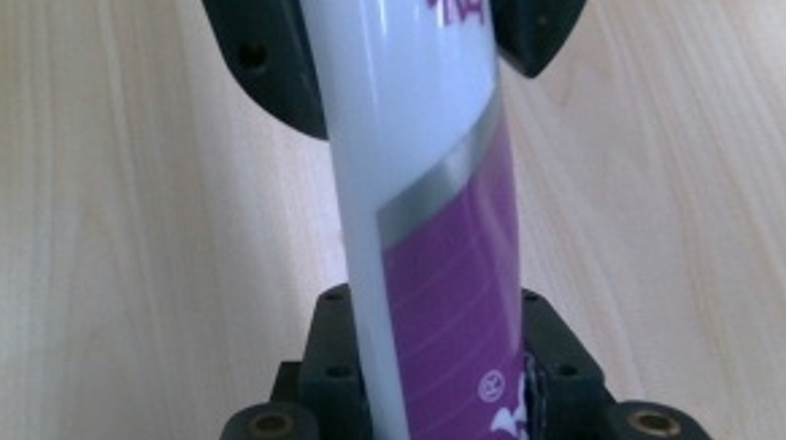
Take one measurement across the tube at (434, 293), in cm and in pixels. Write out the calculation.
Physical span ≈ 1.9 cm
Edge pixels: (355, 305), (518, 282)
Span in pixels = sqrt((518 - 355)^2 + (305 - 282)^2) = 165 px
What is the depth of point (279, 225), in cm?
18.9
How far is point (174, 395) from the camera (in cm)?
17.0
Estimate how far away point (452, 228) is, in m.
0.062
